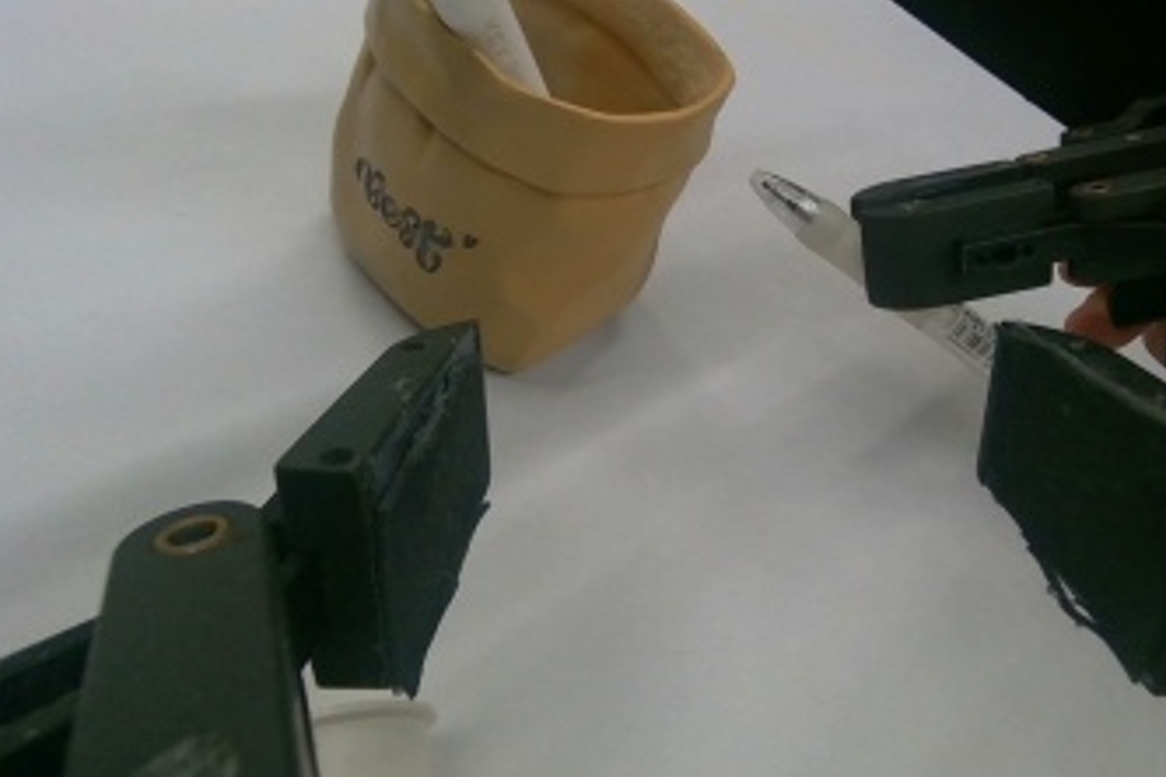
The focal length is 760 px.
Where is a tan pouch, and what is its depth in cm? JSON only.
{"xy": [505, 187], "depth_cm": 14.9}
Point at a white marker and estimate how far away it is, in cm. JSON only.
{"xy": [495, 19], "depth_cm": 13.8}
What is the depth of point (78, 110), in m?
0.20
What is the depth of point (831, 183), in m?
0.31
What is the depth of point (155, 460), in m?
0.15
